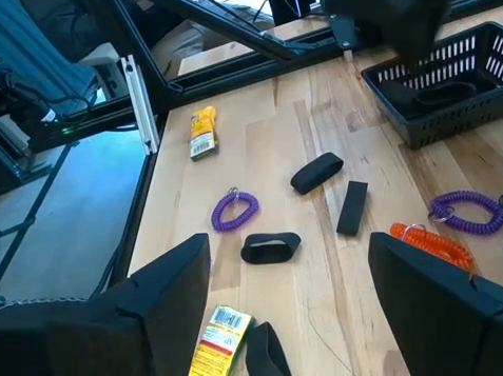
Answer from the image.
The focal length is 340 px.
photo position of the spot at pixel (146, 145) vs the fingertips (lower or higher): higher
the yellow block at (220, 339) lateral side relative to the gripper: left
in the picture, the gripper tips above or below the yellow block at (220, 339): above
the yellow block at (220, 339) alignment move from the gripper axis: 45 mm to the left, 157 mm down
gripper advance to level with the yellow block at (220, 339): 117 mm
